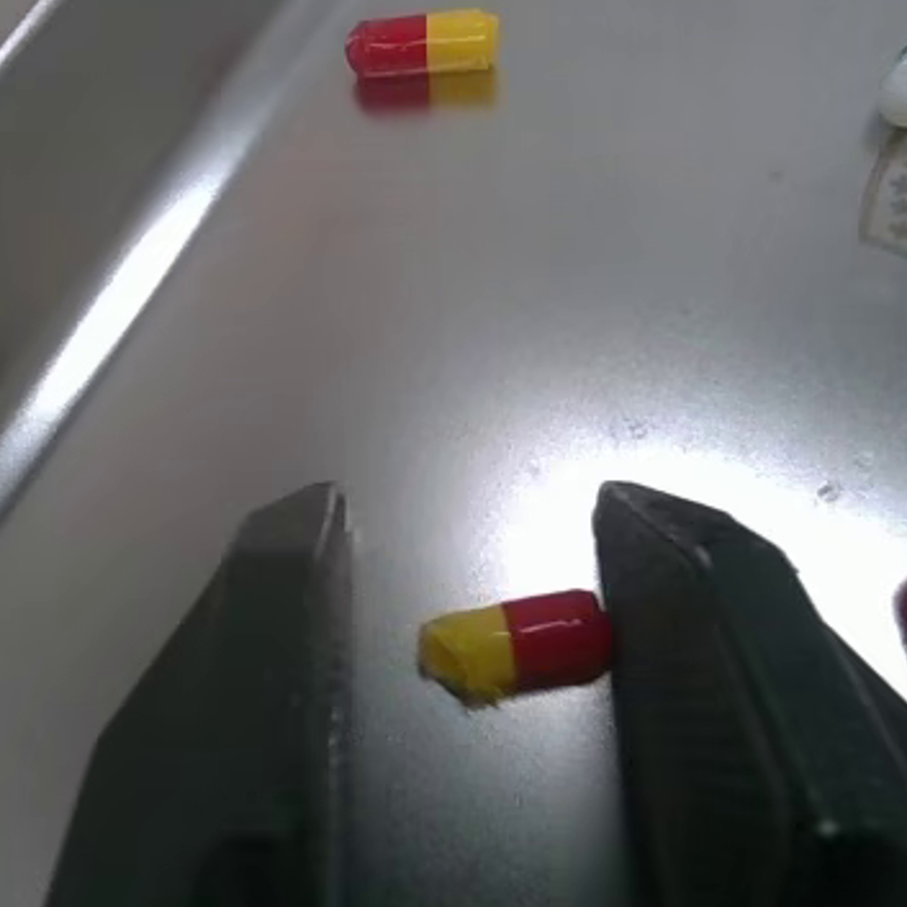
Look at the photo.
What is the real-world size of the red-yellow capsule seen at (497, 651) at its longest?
2 centimeters.
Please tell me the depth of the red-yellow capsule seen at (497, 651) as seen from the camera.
10 centimeters.
